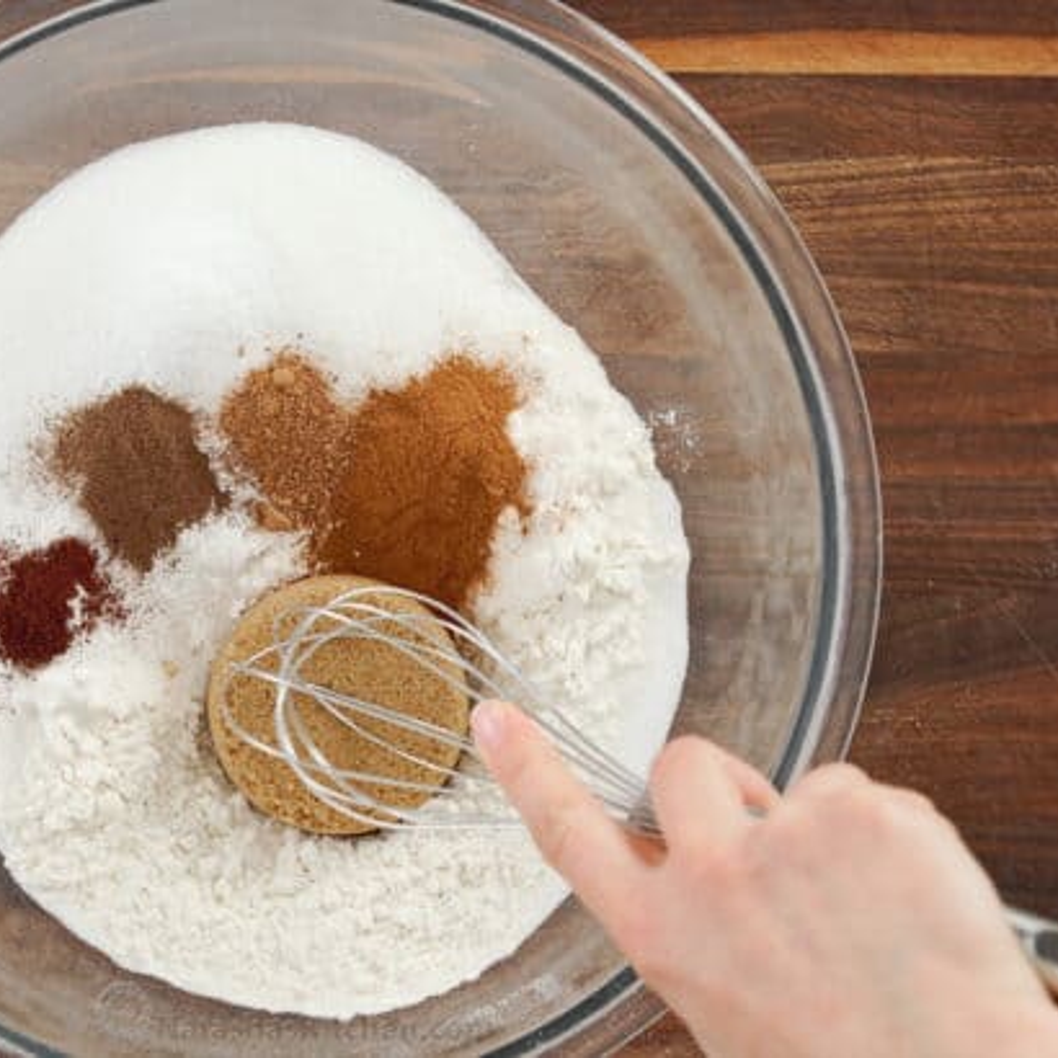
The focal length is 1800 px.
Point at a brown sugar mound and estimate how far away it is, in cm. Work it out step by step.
Position in the image: (326, 728)
Edge pixels: (210, 677), (458, 749)
Size in pixels = sqrt((458 - 210)^2 + (749 - 677)^2) = 258 px
Real size: about 6.2 cm
Depth = focal length * real size / size in pixels = 1800 * 6.2 / 258 = 43.3 cm
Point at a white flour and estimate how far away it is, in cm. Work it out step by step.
Position in the image: (138, 682)
Edge pixels: (230, 132), (316, 1015)
Size in pixels = sqrt((316 - 230)^2 + (1015 - 132)^2) = 887 px
Real size: about 20.5 cm
Depth = focal length * real size / size in pixels = 1800 * 20.5 / 887 = 41.6 cm
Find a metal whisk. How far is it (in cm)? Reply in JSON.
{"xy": [605, 772], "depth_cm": 40.5}
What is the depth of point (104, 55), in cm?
43.0
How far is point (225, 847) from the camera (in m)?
0.421
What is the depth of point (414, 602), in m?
0.425
